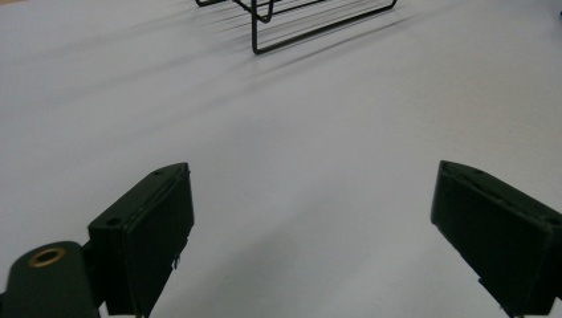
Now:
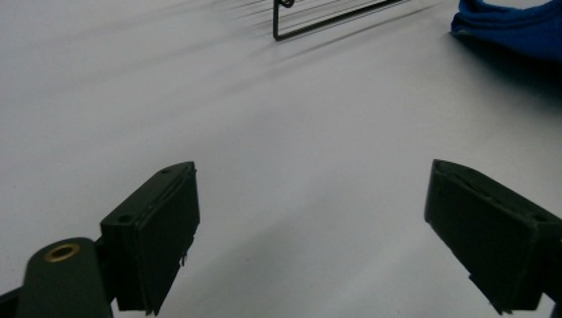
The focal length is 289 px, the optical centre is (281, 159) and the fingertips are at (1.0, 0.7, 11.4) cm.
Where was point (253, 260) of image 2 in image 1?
[246, 270]
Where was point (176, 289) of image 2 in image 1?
[170, 300]
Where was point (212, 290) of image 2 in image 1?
[206, 302]
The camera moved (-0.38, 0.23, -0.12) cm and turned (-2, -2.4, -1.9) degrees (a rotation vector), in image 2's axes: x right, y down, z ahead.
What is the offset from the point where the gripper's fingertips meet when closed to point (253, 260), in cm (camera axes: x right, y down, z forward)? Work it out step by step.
Same point in image 1: (246, 270)
Lens distortion: small
With the camera's turn undone = (246, 270) rotated by (2, 2.4, 1.9) degrees = (255, 257)
Parallax in y = 257 - 260 = -3 px, too small to triangulate
Depth ~ 14.0 cm
Right of the camera = (x - centre x) * depth / focal length = (253 - 281) * 14.0 / 289 = -1.4 cm
Down from the camera = (y - centre y) * depth / focal length = (260 - 159) * 14.0 / 289 = 4.9 cm
Offset = (right, down, depth) - fingertips = (-1.4, 4.9, 14.0) - (1.0, 0.7, 11.4) = (-2.4, 4.2, 2.6) cm
Would the fingertips close on that exact spot? no
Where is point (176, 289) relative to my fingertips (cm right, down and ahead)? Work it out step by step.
Same point in image 1: (170, 300)
Lens distortion: small
With the camera's turn undone = (170, 300) rotated by (2, 2.4, 1.9) degrees = (181, 282)
Parallax in y = 282 - 289 = -7 px, too small to triangulate
Depth ~ 13.0 cm
Right of the camera = (x - centre x) * depth / focal length = (176 - 281) * 13.0 / 289 = -4.7 cm
Down from the camera = (y - centre y) * depth / focal length = (289 - 159) * 13.0 / 289 = 5.8 cm
Offset = (right, down, depth) - fingertips = (-4.7, 5.8, 13.0) - (1.0, 0.7, 11.4) = (-5.7, 5.1, 1.6) cm
Would the fingertips close on that exact spot? no
